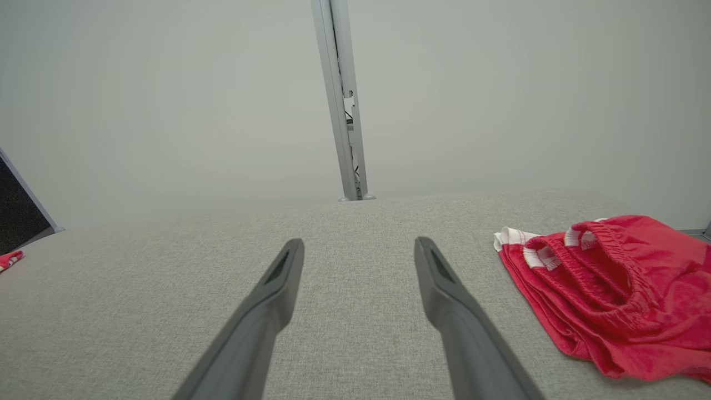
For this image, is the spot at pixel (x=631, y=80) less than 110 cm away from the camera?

Yes

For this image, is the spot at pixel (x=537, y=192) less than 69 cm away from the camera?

Yes

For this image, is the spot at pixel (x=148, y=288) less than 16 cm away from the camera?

No

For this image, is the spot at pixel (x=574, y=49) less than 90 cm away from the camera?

Yes

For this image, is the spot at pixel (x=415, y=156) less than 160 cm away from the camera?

Yes

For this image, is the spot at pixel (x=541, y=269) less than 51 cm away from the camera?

Yes

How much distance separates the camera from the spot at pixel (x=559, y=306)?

20.1 cm

